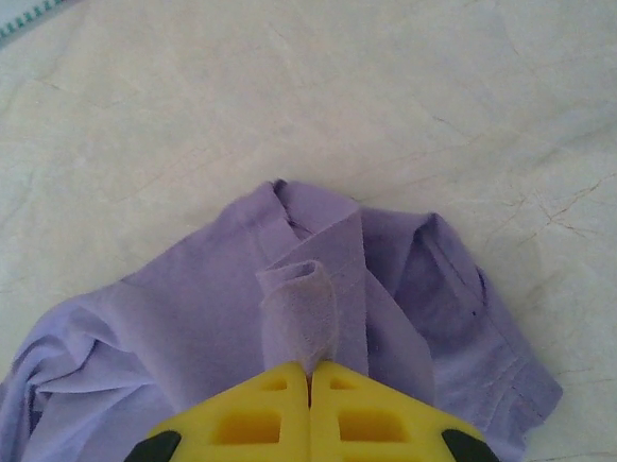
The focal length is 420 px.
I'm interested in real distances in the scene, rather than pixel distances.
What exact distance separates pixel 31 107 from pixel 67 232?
0.363 ft

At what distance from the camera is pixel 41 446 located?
0.834 ft

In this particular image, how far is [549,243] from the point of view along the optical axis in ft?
0.570

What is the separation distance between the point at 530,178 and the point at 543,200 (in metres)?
0.010

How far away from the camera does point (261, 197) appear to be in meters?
0.221

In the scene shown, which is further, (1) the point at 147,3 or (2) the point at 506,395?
(1) the point at 147,3

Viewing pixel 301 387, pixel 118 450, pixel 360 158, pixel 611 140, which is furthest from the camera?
pixel 118 450

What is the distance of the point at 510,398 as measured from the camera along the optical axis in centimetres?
16.9

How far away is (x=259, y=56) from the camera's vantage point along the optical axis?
0.238 m

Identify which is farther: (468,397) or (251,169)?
(251,169)

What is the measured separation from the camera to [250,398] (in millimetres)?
74

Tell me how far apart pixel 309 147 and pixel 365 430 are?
0.553 ft

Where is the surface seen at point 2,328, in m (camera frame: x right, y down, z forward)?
(-0.237, 0.076, 0.318)

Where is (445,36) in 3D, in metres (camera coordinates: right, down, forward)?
(0.065, -0.092, 0.196)

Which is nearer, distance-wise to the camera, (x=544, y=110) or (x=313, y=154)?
(x=544, y=110)

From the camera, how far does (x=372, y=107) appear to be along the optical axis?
0.209 meters

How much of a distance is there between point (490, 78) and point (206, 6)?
0.176 m

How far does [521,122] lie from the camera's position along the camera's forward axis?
0.594 ft

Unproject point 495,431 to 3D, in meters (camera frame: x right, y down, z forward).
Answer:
(0.077, 0.082, 0.171)

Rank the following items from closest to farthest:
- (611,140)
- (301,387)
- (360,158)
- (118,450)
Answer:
(301,387) < (611,140) < (360,158) < (118,450)

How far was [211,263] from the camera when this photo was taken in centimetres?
23.2

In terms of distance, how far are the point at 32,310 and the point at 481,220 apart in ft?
1.025
